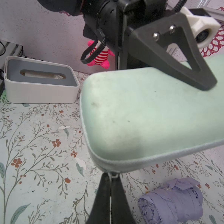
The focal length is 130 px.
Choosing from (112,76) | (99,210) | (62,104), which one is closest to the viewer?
(99,210)

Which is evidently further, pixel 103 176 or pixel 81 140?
pixel 81 140

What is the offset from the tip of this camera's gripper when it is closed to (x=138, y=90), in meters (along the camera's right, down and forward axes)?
(0.023, -0.066, 0.010)

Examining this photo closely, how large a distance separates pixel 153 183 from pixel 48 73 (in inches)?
16.20

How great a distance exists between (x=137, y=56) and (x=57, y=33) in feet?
1.791

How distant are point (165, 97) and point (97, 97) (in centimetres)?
5.6

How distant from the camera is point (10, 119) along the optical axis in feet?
0.927

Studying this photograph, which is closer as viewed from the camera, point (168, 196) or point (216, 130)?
point (216, 130)

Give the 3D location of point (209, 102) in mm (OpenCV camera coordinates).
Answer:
(81, -8, 105)

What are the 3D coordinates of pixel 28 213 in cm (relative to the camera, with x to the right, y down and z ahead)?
(-12.8, 14.4, 19.2)

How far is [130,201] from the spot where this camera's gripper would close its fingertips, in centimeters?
21.6

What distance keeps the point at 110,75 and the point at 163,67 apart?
2.05 inches

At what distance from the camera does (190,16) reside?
161 mm

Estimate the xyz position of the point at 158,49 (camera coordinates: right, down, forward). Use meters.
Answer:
(0.045, -0.056, 0.120)

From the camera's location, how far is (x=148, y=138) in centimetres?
8.5

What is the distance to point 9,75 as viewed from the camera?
0.304 meters

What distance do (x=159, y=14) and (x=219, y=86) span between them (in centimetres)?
9.2

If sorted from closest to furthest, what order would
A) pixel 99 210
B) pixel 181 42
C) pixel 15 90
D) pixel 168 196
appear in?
pixel 99 210 → pixel 181 42 → pixel 168 196 → pixel 15 90

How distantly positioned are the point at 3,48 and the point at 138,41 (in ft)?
1.862

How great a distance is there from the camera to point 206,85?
11.2cm

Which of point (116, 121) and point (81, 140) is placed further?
point (81, 140)

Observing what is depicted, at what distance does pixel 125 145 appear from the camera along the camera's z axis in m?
0.081

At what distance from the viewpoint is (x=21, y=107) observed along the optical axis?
0.316 m

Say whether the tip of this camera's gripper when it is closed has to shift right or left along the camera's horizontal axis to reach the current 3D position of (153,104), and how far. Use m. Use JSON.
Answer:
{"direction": "right", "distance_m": 0.033}

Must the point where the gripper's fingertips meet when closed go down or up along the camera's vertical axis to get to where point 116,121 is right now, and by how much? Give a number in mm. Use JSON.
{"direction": "up", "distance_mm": 43}

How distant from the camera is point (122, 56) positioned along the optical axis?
0.493 ft

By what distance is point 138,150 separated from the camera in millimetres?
83
